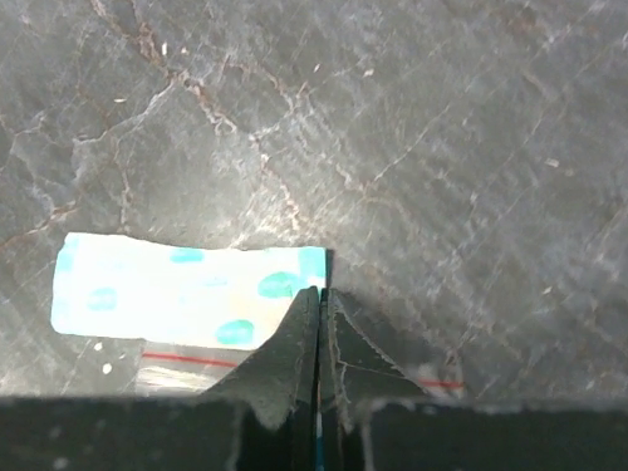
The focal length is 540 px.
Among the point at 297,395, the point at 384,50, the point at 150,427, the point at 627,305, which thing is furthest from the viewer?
the point at 384,50

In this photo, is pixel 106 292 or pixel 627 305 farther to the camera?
pixel 106 292

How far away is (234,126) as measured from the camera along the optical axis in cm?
16.7

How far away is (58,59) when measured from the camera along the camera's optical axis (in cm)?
18.4

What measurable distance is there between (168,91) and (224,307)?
0.07 m

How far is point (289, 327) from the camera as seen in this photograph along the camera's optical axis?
0.11 metres

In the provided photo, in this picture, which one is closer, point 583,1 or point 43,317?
point 583,1

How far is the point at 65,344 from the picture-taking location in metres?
0.17

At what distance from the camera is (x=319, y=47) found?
0.16 meters

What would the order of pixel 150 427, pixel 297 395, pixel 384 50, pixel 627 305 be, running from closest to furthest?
pixel 150 427 < pixel 297 395 < pixel 627 305 < pixel 384 50

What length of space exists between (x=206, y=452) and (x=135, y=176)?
15.3 cm

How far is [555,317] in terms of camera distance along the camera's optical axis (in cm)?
14.1

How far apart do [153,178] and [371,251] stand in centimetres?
7.2

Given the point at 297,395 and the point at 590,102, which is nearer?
the point at 297,395

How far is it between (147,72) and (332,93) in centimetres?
6.2

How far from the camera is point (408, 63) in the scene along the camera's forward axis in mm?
156

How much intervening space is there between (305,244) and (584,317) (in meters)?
0.08

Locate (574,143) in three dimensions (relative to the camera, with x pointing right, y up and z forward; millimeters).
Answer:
(70, 25, 143)

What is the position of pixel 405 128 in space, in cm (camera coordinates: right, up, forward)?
(2.6, 3.0, 15.4)

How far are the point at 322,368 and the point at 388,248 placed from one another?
6.3cm

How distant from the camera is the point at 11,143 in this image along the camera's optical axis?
0.18 metres

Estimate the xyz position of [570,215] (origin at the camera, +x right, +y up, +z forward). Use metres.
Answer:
(0.068, 0.005, 0.142)

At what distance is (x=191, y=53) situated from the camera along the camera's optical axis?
17.2 centimetres
